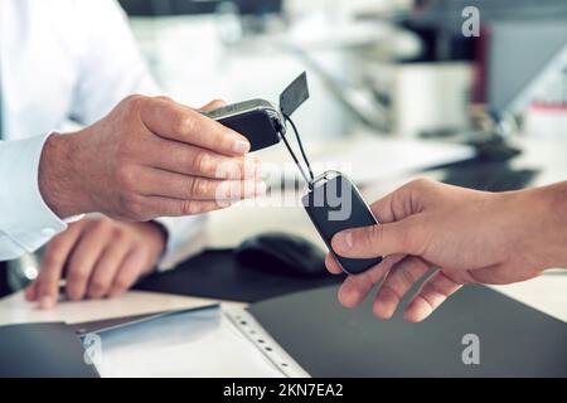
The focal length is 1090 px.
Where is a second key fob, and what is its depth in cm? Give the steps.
Position in the image: (339, 214)
Edge pixels: (323, 174), (363, 271)
Span in the image = sqrt((363 - 323)^2 + (271 - 174)^2) = 105 px
Real span ≈ 7.9 cm
Distance from the camera = focal length * real span / span in the image = 1090 * 7.9 / 105 = 82.0 cm
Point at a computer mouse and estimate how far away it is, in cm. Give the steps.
Position in the image: (282, 255)
Edge pixels: (236, 248), (324, 262)
Span in the image = sqrt((324 - 236)^2 + (262 - 248)^2) = 89 px
Real span ≈ 8.6 cm
Distance from the camera = focal length * real span / span in the image = 1090 * 8.6 / 89 = 105.3 cm
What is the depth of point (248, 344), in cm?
87.0
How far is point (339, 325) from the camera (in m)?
0.89
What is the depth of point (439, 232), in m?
0.82
